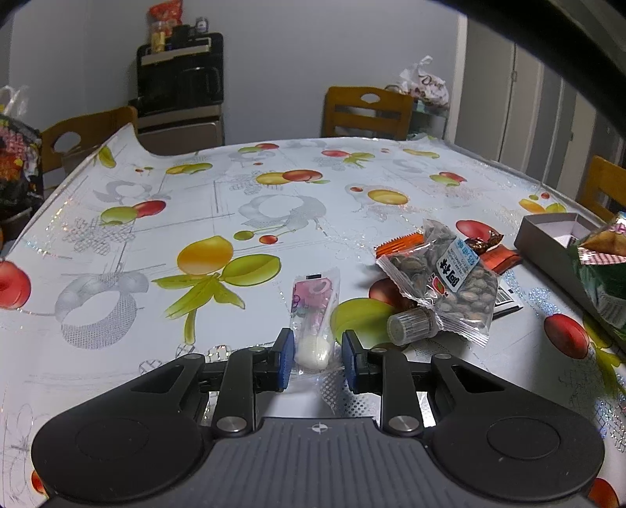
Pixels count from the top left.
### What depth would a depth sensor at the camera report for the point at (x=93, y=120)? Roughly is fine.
about 46 cm

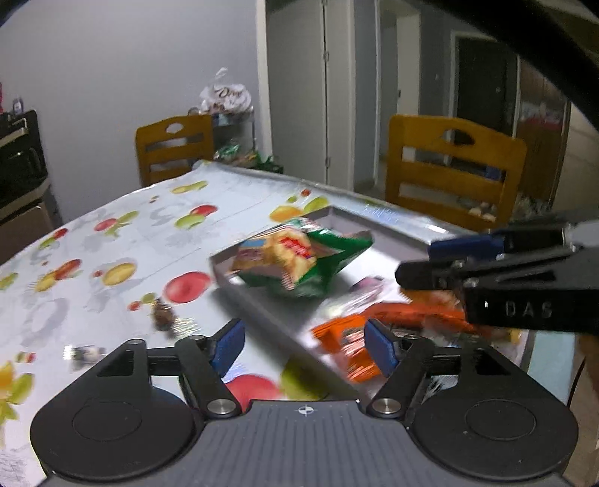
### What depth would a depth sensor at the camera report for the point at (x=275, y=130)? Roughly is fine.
about 278 cm

